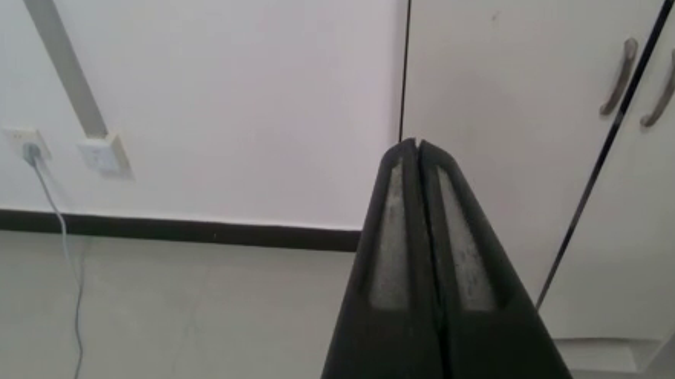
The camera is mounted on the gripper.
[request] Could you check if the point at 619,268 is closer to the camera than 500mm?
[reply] no
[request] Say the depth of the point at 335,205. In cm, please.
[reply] 98.3
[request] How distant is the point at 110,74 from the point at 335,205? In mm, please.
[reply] 442
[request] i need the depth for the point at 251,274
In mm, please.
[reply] 1030
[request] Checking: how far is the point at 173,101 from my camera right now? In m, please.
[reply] 0.848
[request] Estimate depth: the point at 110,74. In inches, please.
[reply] 32.4
